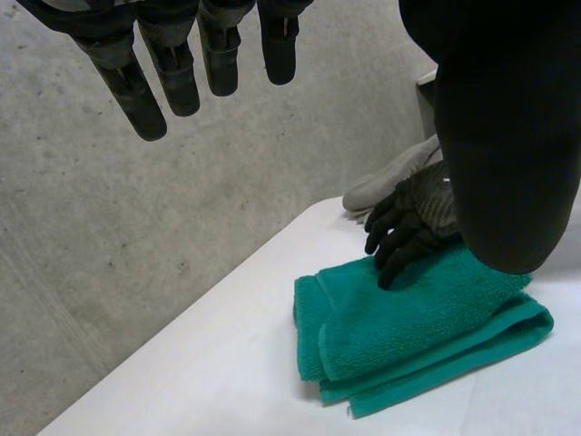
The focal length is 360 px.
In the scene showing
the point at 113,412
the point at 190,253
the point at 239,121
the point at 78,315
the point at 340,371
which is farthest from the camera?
the point at 239,121

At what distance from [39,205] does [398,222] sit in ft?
1.746

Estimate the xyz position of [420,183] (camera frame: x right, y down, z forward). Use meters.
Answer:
(0.124, -0.036, 0.342)

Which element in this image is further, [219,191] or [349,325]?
[219,191]

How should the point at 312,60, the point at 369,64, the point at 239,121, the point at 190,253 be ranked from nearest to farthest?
the point at 190,253 → the point at 239,121 → the point at 312,60 → the point at 369,64

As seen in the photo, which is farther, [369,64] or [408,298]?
[369,64]

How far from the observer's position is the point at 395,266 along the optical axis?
34.2 cm

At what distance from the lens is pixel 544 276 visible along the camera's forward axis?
0.353 metres

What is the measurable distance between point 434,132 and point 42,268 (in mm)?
1691

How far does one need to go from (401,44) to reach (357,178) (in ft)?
2.603

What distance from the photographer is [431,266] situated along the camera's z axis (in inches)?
13.41

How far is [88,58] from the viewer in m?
0.622

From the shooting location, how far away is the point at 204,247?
2.451 feet

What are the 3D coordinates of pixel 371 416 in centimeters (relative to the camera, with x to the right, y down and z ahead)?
(6.7, 16.3, 29.4)

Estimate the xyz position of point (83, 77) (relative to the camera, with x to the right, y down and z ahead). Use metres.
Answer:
(-0.361, -0.249, 0.614)

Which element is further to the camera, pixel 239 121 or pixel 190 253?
pixel 239 121

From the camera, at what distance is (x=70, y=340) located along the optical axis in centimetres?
55.4

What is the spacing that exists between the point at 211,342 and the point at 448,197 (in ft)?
1.259

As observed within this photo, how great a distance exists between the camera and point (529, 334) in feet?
0.972

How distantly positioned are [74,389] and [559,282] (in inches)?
26.10

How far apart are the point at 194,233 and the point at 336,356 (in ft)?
1.633

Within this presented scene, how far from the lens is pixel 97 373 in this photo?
1.888 ft

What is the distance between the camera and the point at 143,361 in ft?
1.868
